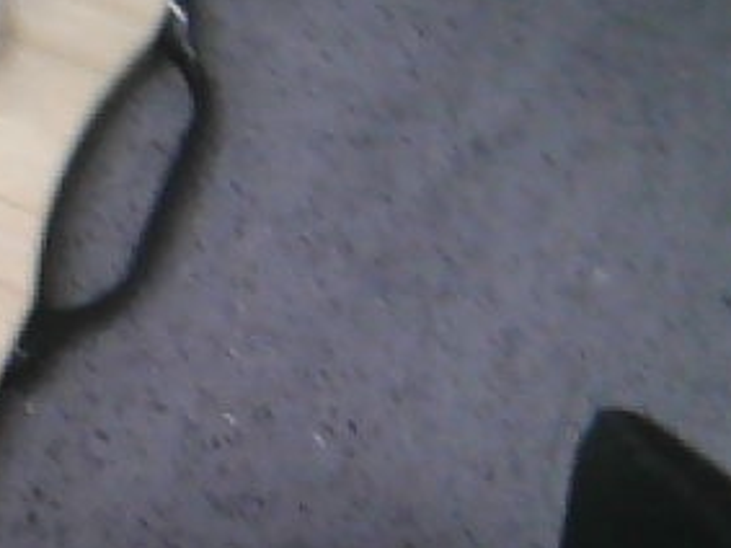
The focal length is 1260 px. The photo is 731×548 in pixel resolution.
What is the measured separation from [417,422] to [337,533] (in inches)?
1.33

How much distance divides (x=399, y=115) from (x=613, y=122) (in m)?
0.062

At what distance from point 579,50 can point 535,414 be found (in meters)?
0.108

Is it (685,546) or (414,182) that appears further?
(414,182)

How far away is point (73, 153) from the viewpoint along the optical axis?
298 millimetres

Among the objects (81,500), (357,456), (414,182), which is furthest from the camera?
(414,182)

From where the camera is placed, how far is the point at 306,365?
308mm

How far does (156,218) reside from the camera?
29.8cm

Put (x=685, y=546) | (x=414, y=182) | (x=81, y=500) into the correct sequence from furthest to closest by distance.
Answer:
1. (x=414, y=182)
2. (x=81, y=500)
3. (x=685, y=546)

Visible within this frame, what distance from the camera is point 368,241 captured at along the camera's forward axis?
0.324 m

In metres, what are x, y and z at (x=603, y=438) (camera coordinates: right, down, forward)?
(0.020, 0.014, 0.113)

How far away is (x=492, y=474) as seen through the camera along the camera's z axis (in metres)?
0.313

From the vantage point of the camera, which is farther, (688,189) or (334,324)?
(688,189)

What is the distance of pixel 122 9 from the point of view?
30.7 cm

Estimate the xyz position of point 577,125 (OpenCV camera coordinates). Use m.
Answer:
(0.057, -0.041, 0.355)

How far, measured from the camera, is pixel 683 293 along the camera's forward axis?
0.346 meters

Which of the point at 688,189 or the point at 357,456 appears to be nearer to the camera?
the point at 357,456

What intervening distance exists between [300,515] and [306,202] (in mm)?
78

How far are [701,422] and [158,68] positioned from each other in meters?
0.163

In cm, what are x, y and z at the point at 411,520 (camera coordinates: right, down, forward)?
(1.0, 5.7, 30.3)

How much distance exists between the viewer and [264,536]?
0.956 ft

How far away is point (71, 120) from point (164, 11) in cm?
4.0

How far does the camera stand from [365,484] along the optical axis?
0.303 m
